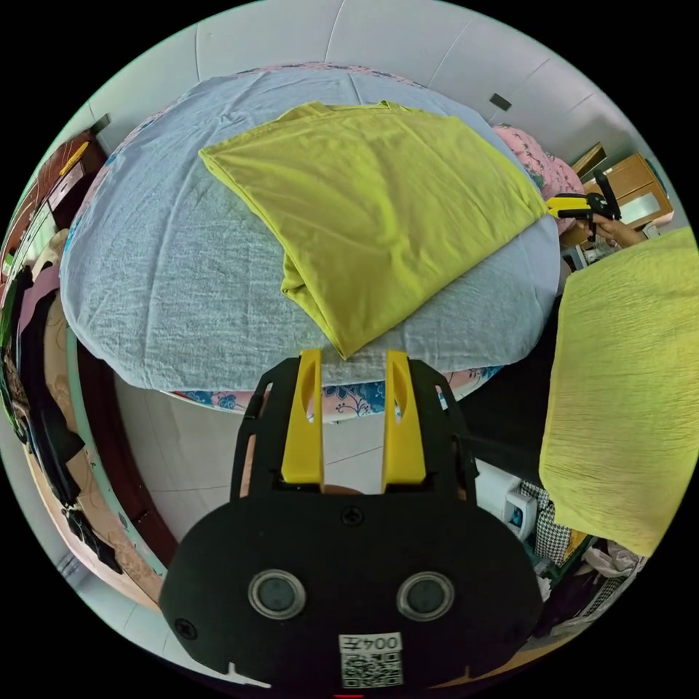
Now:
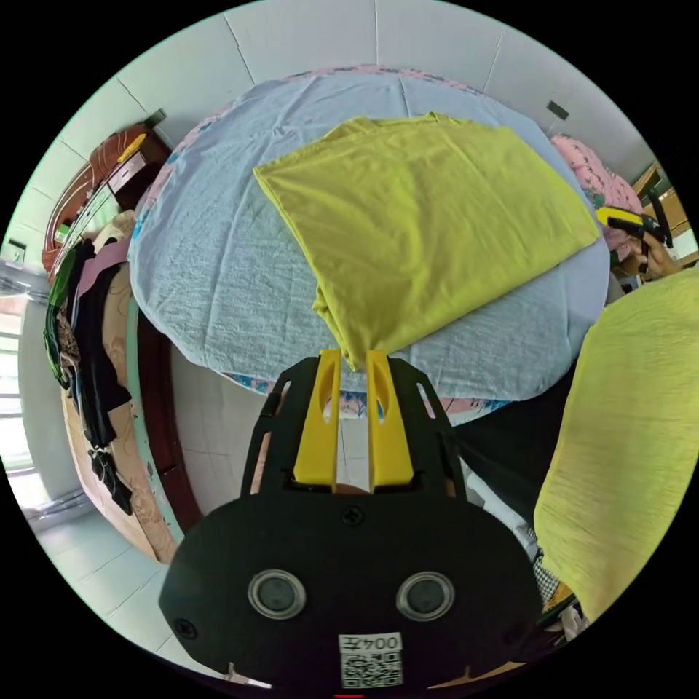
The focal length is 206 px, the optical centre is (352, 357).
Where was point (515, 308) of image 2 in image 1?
[489, 276]
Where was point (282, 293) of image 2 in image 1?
[238, 277]
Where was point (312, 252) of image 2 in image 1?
[277, 221]
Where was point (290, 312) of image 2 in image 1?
[251, 299]
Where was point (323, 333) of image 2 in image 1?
[298, 320]
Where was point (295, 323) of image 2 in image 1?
[260, 312]
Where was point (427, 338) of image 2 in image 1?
[417, 311]
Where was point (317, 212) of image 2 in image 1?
[276, 185]
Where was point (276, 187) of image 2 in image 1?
[226, 164]
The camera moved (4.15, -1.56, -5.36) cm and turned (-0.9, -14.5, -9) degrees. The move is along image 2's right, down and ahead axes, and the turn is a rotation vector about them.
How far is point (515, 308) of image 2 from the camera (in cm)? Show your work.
In image 1: (489, 276)
Lens distortion: too large to triangulate
Depth ≈ 25.8 cm
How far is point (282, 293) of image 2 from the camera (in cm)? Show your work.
In image 1: (238, 277)
Lens distortion: too large to triangulate
Depth ≈ 27.4 cm
